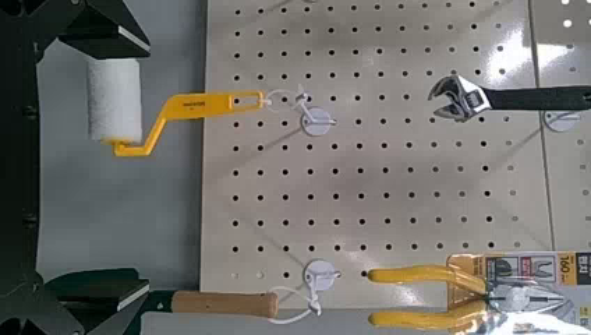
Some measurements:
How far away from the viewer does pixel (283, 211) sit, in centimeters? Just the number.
34.7
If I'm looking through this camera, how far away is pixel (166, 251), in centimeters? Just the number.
37.9
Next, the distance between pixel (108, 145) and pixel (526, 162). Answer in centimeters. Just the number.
51.7
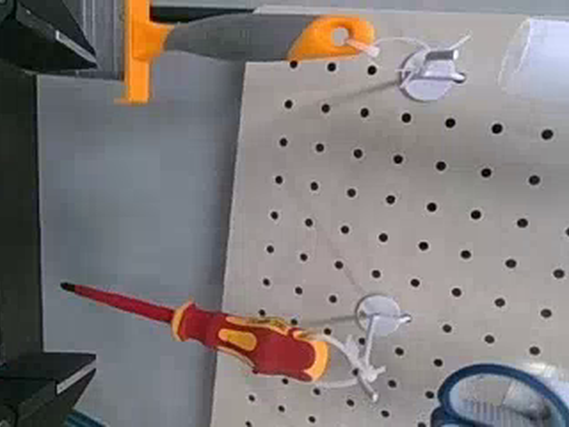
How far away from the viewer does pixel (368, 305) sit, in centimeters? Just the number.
29.9
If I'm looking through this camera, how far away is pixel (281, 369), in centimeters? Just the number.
22.4
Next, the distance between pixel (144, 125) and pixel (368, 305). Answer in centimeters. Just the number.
26.3
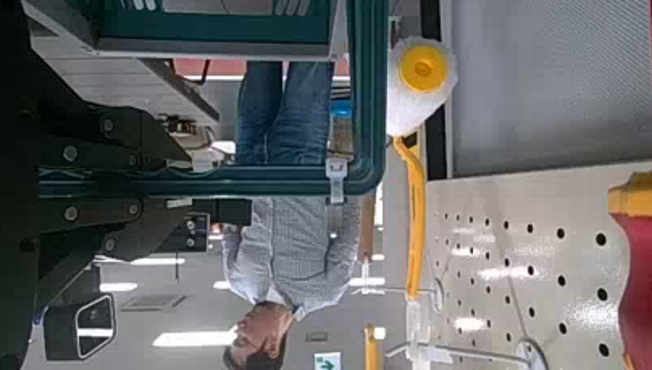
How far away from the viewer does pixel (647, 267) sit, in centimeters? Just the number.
6.2
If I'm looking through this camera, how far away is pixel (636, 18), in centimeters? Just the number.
19.2
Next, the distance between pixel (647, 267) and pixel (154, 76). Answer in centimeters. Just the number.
91.1
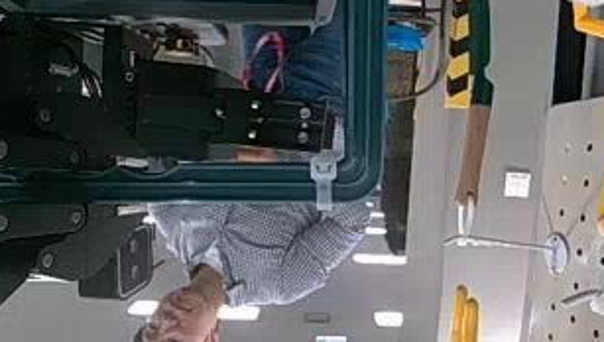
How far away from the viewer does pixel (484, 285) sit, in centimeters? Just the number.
201.4
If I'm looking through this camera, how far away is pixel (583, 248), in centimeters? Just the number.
33.6
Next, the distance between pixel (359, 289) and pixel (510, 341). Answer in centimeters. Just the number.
167.7
